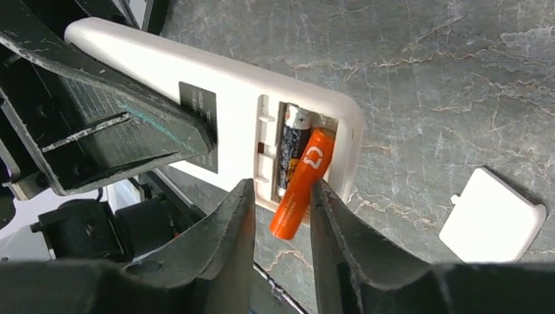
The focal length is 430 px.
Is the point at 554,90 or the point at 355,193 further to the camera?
the point at 355,193

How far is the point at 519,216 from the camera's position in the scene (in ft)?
0.615

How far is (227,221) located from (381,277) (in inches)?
1.83

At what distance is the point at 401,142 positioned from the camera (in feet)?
0.767

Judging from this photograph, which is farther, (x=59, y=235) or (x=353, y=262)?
(x=59, y=235)

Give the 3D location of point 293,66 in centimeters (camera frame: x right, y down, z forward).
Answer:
(1.1, -6.3, 29.1)

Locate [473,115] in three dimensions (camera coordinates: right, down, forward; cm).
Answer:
(9.2, -2.0, 19.6)

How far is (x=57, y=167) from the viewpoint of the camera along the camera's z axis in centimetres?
18.7

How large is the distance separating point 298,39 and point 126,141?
5.81 inches

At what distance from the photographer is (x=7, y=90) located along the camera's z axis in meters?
0.176

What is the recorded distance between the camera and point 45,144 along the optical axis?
0.184 m

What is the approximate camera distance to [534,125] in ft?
0.575

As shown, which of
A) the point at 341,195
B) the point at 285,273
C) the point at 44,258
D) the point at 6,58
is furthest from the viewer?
the point at 44,258

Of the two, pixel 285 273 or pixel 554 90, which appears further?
pixel 285 273

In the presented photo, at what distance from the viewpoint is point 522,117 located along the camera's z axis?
17.9 cm

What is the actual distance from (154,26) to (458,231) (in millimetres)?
350

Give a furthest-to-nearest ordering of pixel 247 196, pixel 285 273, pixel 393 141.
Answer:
pixel 285 273, pixel 393 141, pixel 247 196

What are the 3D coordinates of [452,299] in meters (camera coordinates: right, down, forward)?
(0.014, 0.012, 0.035)

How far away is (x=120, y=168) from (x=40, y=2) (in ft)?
0.280

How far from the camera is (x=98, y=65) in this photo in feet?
0.551

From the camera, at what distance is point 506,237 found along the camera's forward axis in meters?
0.195

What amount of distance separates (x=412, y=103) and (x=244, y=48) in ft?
0.521

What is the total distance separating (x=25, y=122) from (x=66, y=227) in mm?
309
